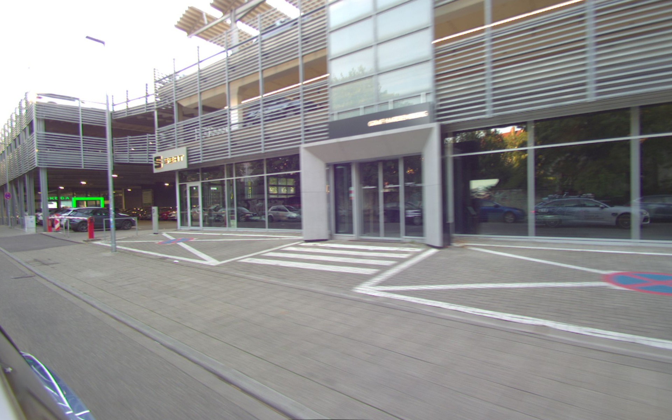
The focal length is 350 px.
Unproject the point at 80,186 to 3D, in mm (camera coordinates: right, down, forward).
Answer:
(-33686, -2967, 47010)

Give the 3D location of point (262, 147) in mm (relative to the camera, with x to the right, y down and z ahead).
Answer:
(-2943, -2557, 15078)

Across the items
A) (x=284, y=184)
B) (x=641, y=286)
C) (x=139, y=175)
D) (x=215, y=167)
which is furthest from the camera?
(x=139, y=175)

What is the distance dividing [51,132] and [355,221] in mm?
29762

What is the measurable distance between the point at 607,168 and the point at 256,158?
791 inches

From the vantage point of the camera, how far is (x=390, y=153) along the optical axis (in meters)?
9.82

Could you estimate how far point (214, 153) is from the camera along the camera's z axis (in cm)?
1591

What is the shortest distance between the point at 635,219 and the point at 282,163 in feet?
89.3

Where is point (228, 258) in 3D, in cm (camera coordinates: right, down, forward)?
(-281, 133, 954)

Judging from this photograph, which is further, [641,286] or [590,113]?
[590,113]

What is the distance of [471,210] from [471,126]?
3.30 metres

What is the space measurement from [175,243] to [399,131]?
9.70m

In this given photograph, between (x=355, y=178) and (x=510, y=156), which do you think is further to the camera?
(x=355, y=178)

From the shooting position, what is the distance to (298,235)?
13.4 m

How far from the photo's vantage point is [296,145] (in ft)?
42.3

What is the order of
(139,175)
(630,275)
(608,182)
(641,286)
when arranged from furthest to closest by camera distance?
(139,175) → (608,182) → (630,275) → (641,286)

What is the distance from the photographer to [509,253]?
7671 millimetres

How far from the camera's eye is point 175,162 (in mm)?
17373

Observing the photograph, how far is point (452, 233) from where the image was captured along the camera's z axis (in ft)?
29.7

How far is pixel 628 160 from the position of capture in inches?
784

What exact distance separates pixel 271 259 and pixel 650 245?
28.6ft

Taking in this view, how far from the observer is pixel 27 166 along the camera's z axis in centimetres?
2707

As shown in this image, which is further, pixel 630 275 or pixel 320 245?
pixel 320 245
